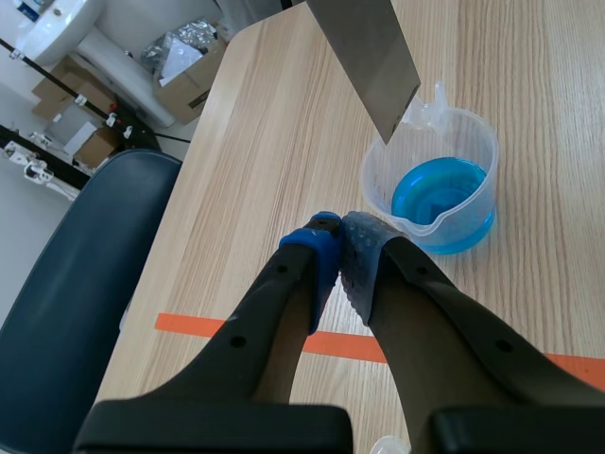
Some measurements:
**Question:** distance from camera to pixel (58, 296)? No need to be exact. Tell me briefly.
**Answer:** Approximately 509 mm.

**Question:** Tell me: pixel (490, 353) or pixel (370, 208), which is nearer the camera? Tell me briefly.
**Answer:** That would be pixel (490, 353).

**Question:** Quick one: pixel (199, 333) or pixel (188, 180), which is farther out from the camera? Tell me briefly.
**Answer:** I'd go with pixel (188, 180).

**Question:** How far away does pixel (326, 347) sit from the point where this was shot? No need to be exact. Tell me briefly.
**Answer:** Estimated at 323 mm.

**Question:** Estimate the distance between the camera and pixel (493, 146). No need to be exact. Tell me briefly.
**Answer:** Roughly 232 mm.

